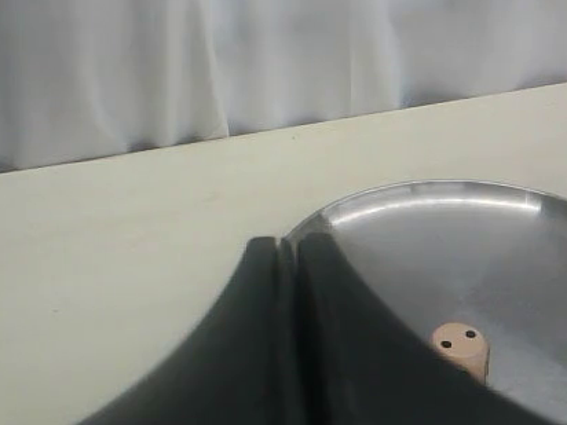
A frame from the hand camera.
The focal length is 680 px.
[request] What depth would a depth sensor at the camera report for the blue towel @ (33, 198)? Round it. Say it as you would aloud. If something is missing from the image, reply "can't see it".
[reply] can't see it
[request] am i right that the point at (413, 223) is further from camera than the point at (251, 92)
Yes or no?
[reply] no
[request] Between the plate @ (566, 290) and the point at (77, 391), how far is it? Round it. Say it as you would aloud. If something is missing from the image, reply "can't see it".
[reply] thirty centimetres
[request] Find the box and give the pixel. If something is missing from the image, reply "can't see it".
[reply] can't see it
[request] I'd like the distance from the camera to the point at (474, 224). Round it. Say it as you would aloud.
[reply] fifty-one centimetres
